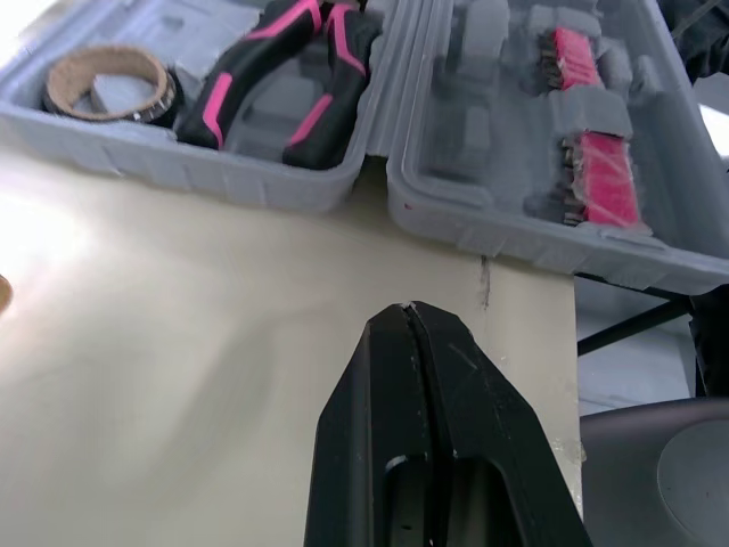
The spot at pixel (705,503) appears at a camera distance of 8 inches.
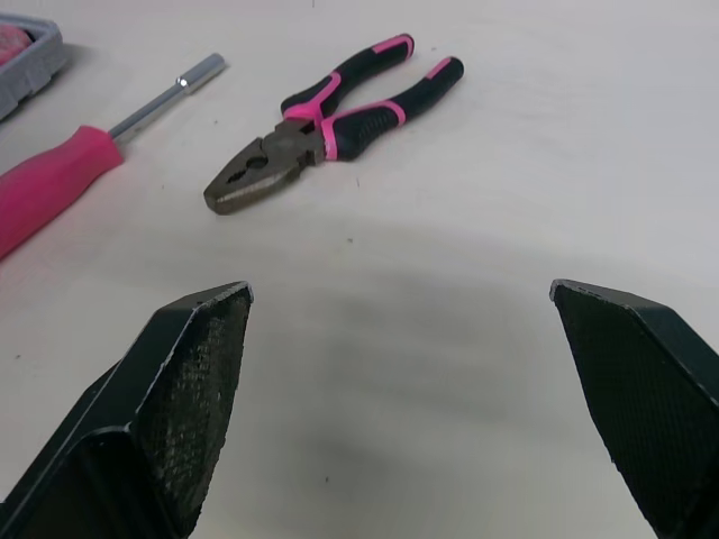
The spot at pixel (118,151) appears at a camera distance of 8 inches.
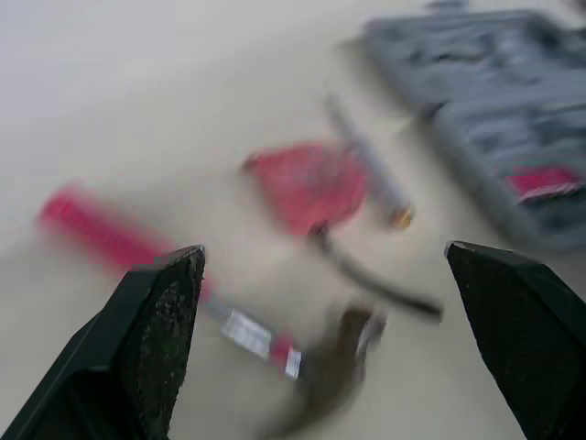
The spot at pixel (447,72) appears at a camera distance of 11 inches.
